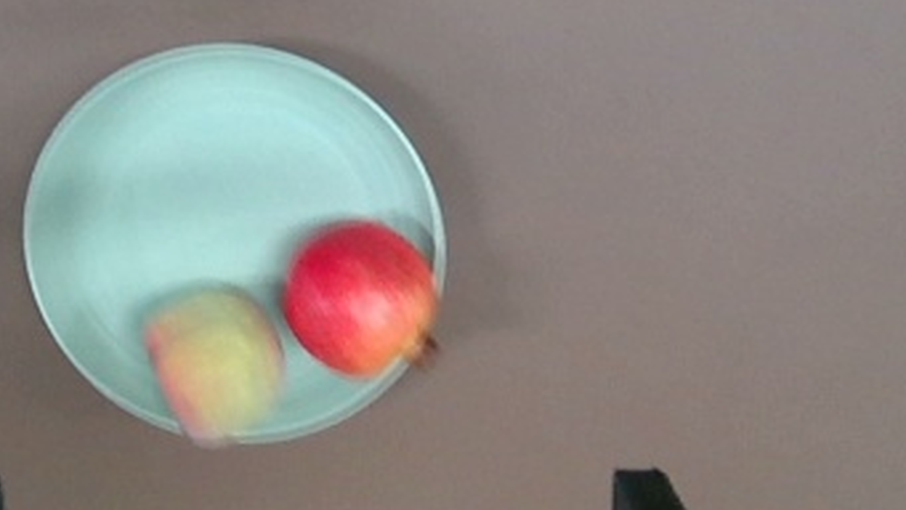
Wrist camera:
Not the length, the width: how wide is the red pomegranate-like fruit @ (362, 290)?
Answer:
Measured across, the red pomegranate-like fruit @ (362, 290) comes to 78 mm.
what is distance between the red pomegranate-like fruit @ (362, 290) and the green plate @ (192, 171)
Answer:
A string stretched from the red pomegranate-like fruit @ (362, 290) to the green plate @ (192, 171) would measure 122 mm.
